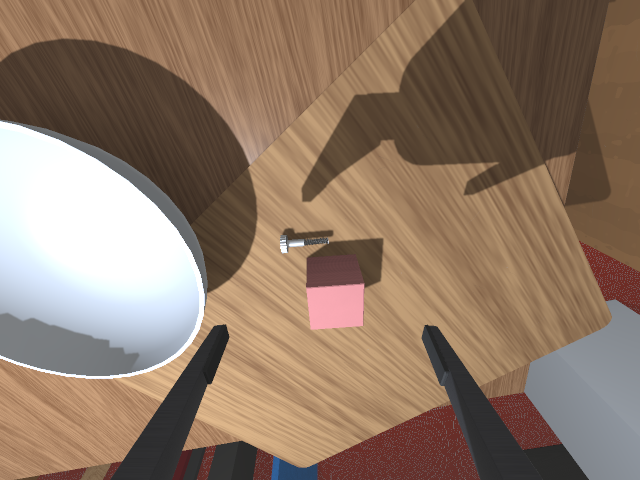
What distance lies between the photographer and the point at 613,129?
44.7cm

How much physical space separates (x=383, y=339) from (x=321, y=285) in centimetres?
12.9

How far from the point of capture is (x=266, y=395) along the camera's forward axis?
309 millimetres

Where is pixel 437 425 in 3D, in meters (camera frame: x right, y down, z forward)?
(0.897, 1.416, 1.993)

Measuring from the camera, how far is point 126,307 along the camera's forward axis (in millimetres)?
219

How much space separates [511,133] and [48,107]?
0.30 metres

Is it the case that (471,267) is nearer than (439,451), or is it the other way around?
(471,267)

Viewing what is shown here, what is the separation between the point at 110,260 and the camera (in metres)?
0.21

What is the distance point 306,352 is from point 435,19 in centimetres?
28.8

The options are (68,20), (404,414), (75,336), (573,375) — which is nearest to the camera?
(68,20)

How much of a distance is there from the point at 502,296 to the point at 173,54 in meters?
0.32

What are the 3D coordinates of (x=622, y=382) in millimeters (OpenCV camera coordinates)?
(1284, 605, 1109)

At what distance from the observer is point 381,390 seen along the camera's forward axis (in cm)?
31.2

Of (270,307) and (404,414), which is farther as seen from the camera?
(404,414)

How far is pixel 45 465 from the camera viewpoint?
0.37 meters

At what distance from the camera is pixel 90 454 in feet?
1.19

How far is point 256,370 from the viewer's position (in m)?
0.29

